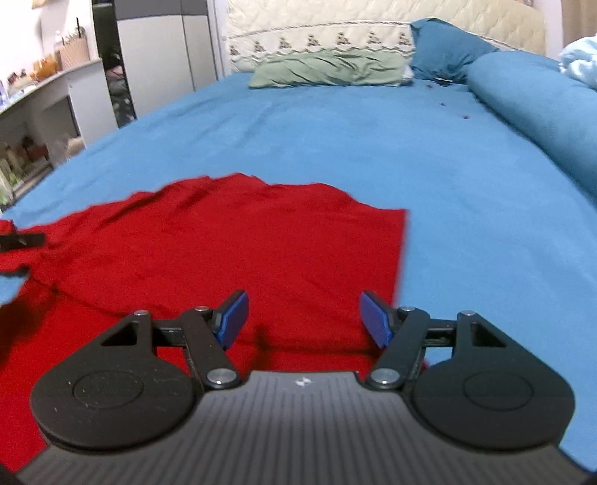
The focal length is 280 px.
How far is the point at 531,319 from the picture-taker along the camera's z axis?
15.0 centimetres

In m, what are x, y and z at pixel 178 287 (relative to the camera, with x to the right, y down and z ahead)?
(-0.098, 0.042, 0.200)

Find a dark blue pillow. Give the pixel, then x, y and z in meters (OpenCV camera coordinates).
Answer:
(444, 48), at (0.632, -0.833, 0.908)

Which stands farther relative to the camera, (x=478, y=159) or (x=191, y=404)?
(x=478, y=159)

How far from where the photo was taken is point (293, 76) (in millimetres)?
964

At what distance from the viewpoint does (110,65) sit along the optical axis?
77.6 centimetres

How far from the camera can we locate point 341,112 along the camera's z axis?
1.988ft

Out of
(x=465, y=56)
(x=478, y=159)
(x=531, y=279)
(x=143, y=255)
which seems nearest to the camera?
(x=531, y=279)

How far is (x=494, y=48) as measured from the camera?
0.838 meters

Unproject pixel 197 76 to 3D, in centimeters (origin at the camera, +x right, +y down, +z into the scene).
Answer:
(-62.4, -93.7, 136.2)

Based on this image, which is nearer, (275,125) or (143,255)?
(143,255)

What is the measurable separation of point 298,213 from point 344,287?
0.316ft

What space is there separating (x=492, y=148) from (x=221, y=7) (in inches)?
69.91

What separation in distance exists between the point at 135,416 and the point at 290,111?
702 mm

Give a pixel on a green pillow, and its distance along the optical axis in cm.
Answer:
(328, 69), 92.6 cm

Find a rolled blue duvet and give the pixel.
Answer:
(540, 105)

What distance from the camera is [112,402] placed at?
0.040 m

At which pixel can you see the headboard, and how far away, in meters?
(321, 25), 1.124 meters

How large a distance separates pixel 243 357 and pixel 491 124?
0.663m

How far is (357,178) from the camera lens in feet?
1.076

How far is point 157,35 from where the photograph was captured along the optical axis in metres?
0.965
